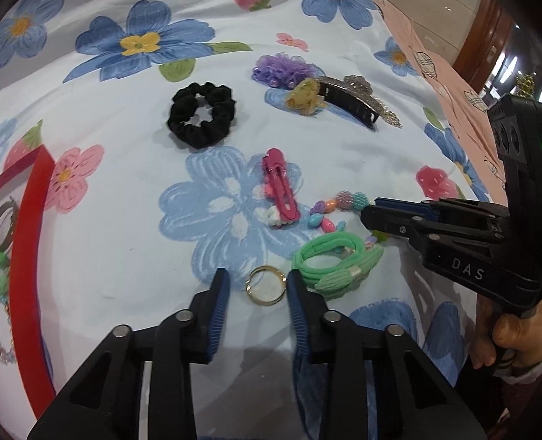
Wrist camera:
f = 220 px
**How far back from the lens is the spot at column 295, row 157? I need it in cm. Format: JSON**
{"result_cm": 17.8}

**Quick one: depth of the spot at column 103, row 285? I need it in cm. Format: JSON**
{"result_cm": 9.9}

**Which is farther away in this picture, the spot at column 289, row 42 or the spot at column 289, row 370? Format: JSON**
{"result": "spot at column 289, row 42"}

**Which object has the greater depth, the spot at column 380, row 131 or the spot at column 279, row 206? Format: JSON**
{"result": "spot at column 380, row 131"}

